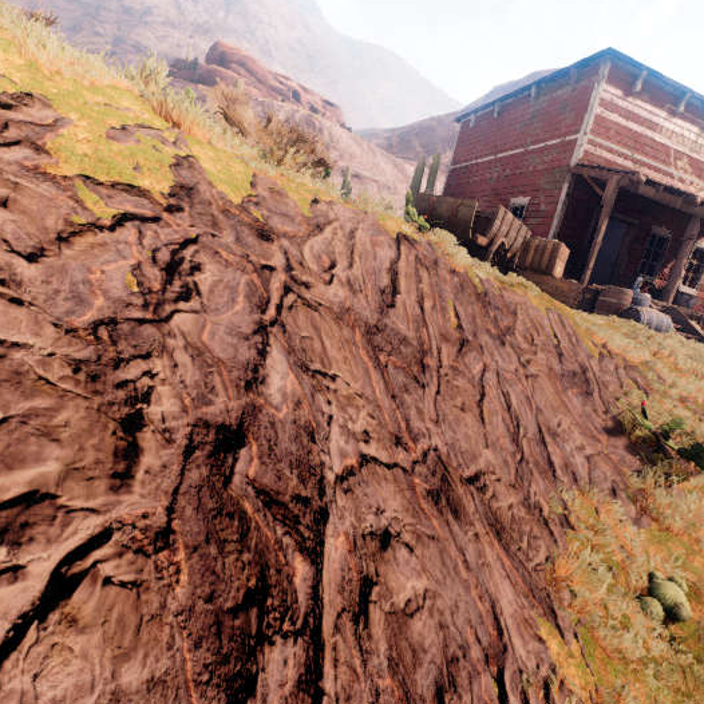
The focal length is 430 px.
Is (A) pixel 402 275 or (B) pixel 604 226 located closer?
(A) pixel 402 275

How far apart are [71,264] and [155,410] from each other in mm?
642

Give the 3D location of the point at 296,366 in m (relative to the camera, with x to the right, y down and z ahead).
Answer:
(-0.28, 0.07, 2.16)

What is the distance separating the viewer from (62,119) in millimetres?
2239

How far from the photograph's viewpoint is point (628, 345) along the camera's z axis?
6.20 metres

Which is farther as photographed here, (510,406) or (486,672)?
(510,406)

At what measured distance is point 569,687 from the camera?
2.32 m

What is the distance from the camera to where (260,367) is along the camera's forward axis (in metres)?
1.85

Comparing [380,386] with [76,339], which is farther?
[380,386]

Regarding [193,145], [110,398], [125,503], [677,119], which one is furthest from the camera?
[677,119]

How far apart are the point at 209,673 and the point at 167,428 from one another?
2.09 feet

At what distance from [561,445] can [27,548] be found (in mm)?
4188

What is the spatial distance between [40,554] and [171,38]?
8417 centimetres

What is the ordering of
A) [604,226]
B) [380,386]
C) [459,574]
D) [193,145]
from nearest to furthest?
[459,574], [380,386], [193,145], [604,226]

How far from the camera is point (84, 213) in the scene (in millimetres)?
1764

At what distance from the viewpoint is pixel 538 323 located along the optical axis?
542 centimetres

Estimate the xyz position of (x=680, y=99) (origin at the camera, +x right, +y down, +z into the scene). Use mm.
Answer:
(9763, -7501, 12171)

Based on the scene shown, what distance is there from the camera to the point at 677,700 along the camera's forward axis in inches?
98.8

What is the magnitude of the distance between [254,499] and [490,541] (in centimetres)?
198

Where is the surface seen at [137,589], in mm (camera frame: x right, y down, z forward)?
(-505, 558, 1047)

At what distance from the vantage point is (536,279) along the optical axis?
7.51 meters

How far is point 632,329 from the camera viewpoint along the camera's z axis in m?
7.39

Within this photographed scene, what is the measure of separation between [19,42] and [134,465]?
292cm
